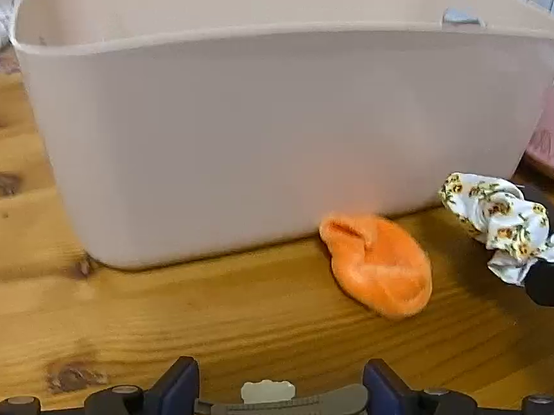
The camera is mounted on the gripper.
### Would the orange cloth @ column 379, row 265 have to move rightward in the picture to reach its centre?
no

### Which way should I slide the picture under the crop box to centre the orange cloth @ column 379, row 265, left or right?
left

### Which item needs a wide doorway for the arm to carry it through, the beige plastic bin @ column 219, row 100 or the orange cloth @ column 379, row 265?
the beige plastic bin

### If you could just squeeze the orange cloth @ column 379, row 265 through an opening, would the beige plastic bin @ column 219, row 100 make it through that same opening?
no

